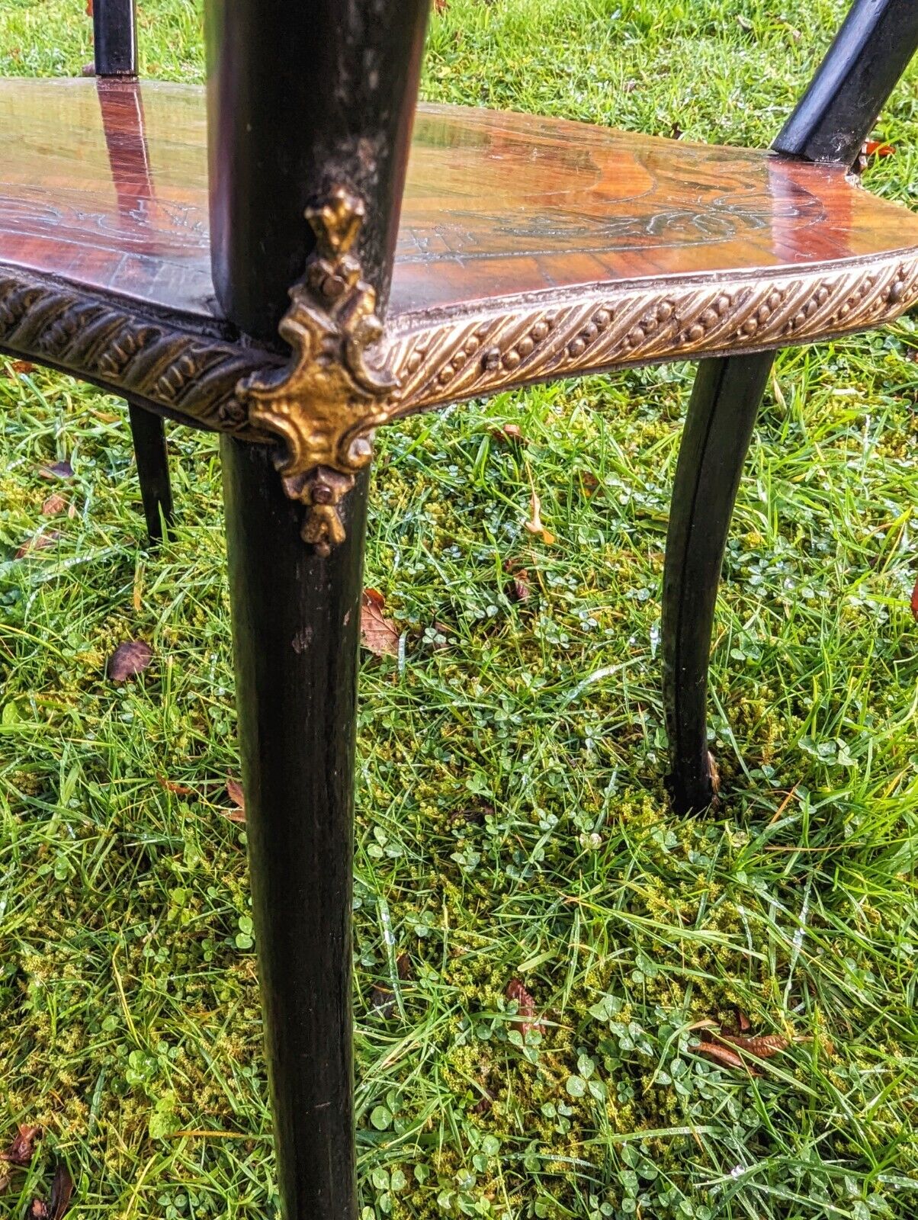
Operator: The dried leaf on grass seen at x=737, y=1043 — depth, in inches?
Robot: The camera is 22.4 in from the dried leaf on grass seen at x=737, y=1043.
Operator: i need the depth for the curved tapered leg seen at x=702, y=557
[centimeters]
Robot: 56.8 cm from the camera.
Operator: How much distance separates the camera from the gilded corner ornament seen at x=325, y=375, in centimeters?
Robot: Close to 31.2 cm.
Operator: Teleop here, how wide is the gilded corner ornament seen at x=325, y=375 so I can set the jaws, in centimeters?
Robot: Around 3.8 cm across.
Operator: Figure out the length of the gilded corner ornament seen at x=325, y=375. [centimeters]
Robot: That's around 9.1 cm.
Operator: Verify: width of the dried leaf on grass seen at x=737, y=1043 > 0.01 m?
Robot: Yes
